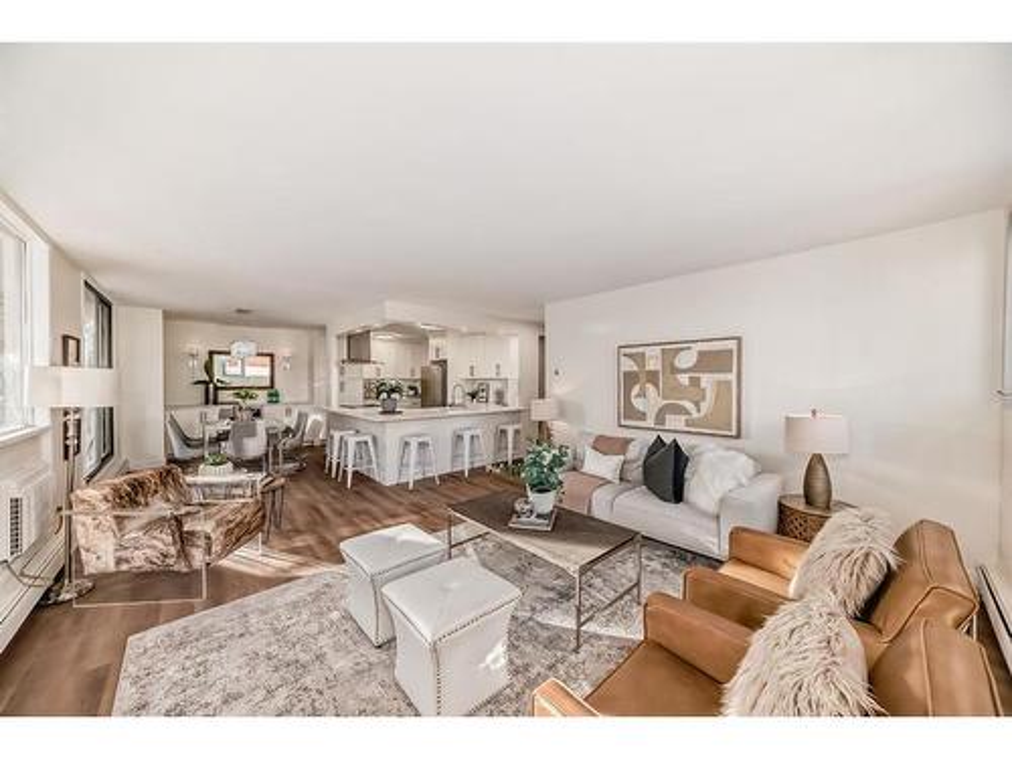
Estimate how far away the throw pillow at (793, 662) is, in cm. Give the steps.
Endpoints: (721, 709), (884, 710)
Real size ~ 37.9 cm
Size in pixels = sqrt((884 - 721)**2 + (710 - 709)**2) = 163 px
Focal length ~ 380 px
Depth = focal length * real size / size in pixels = 380 * 37.9 / 163 = 88.4 cm
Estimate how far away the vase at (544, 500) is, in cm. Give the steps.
Endpoints: (527, 499), (557, 499)
Real size ~ 19.7 cm
Size in pixels = 557 - 527 = 30 px
Depth = focal length * real size / size in pixels = 380 * 19.7 / 30 = 249.5 cm
